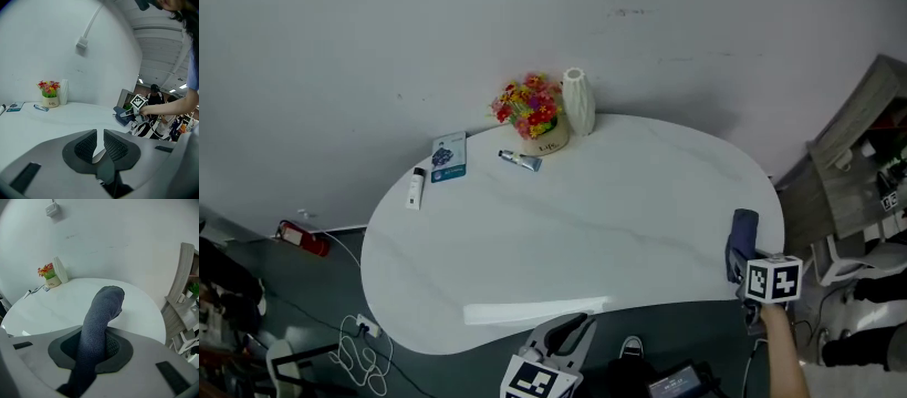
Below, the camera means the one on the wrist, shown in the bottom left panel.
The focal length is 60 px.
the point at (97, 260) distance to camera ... 0.408 m.
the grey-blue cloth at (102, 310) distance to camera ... 0.090 m.
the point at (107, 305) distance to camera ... 0.097 m.
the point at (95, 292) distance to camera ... 0.308 m.
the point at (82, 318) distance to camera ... 0.204 m.
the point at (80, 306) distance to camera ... 0.245 m.
